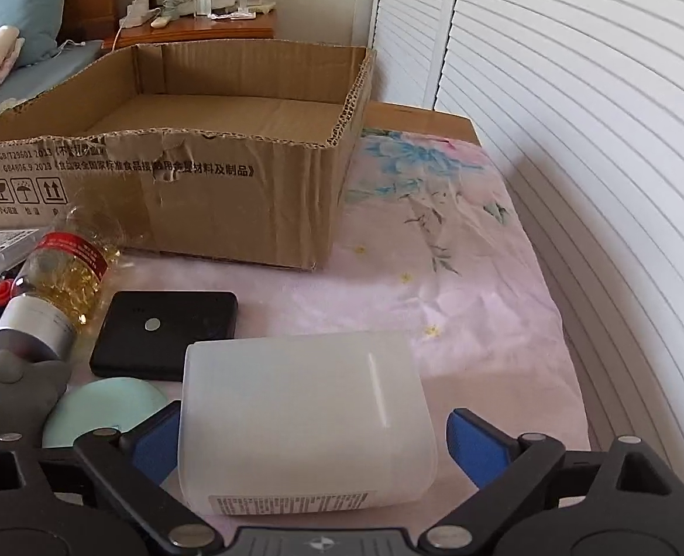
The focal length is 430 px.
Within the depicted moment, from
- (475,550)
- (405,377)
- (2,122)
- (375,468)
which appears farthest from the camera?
(2,122)

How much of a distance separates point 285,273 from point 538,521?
0.646 feet

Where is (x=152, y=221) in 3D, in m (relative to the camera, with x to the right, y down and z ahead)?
(-0.102, -0.032, 0.219)

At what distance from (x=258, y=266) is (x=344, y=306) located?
54 millimetres

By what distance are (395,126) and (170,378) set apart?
32.1 centimetres

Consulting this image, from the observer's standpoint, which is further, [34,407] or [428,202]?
[428,202]

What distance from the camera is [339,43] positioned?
139.8 cm

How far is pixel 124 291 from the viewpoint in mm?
208

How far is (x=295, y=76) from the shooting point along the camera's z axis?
38.7cm

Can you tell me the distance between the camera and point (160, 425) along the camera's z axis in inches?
4.39

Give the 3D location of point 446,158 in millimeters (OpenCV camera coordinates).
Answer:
(89, -102, 355)

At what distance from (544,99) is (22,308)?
0.52 meters

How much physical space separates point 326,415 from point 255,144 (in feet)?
0.39

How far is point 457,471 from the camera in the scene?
0.524 ft

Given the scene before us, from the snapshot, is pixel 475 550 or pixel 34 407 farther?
pixel 34 407

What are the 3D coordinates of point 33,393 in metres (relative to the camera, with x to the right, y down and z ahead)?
(-0.117, 0.042, 0.131)

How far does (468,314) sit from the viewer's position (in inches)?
8.76

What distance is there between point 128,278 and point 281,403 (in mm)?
139

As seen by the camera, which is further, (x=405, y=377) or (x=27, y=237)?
(x=27, y=237)

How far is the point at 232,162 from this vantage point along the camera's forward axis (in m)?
0.19

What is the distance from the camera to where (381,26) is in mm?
1217

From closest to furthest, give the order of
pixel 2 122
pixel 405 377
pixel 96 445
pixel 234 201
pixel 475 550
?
1. pixel 475 550
2. pixel 96 445
3. pixel 405 377
4. pixel 234 201
5. pixel 2 122

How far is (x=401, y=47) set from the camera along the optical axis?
102.3 cm
